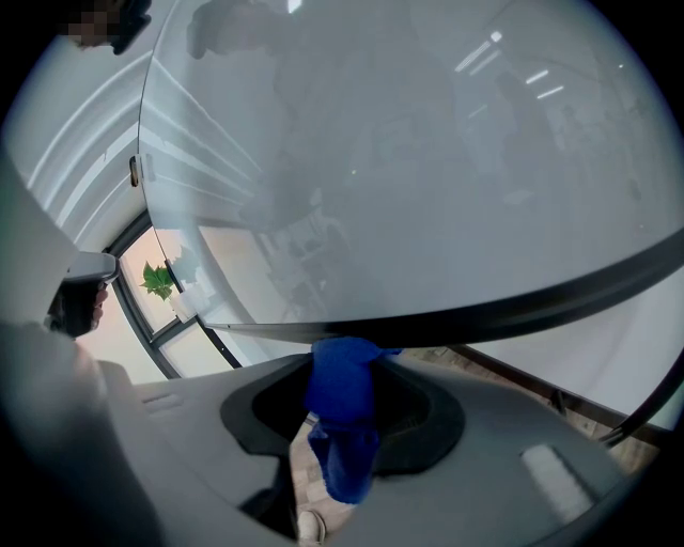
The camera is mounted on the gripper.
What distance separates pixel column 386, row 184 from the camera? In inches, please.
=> Measured from the camera, pixel column 386, row 184 is 2.0 inches away.
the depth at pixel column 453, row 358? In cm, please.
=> The distance between the lens and pixel column 453, row 358 is 78.1 centimetres.
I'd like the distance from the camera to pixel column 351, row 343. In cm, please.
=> Measured from the camera, pixel column 351, row 343 is 9.5 centimetres away.
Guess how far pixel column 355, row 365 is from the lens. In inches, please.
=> Measured from the camera, pixel column 355, row 365 is 3.4 inches away.
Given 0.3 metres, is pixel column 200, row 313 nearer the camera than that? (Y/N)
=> N.
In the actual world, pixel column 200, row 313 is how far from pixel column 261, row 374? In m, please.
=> The straight-line distance between pixel column 200, row 313 and pixel column 261, row 374 is 0.608 metres.
